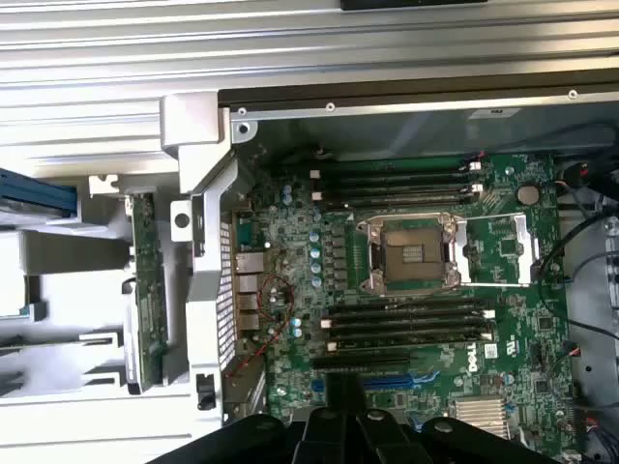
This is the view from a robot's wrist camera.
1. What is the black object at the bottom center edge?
The robot's gripper
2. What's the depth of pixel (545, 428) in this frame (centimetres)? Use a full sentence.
Pixel (545, 428) lies at roughly 35.0 centimetres from the camera.
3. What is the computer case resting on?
A ridged, silvery metal surface
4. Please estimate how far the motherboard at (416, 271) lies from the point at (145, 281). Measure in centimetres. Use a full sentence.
The direct distance between the motherboard at (416, 271) and the point at (145, 281) works out to 23.8 centimetres.
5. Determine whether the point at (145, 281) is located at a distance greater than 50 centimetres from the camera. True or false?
false
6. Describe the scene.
An open computer case is seen from above, with a green Dell circuit board, an exposed processor socket and black slots on either side of it. Black cables run along the right side, and a narrow green circuit board stands in a metal tray on the left. A black gripper reaches in from the bottom edge.
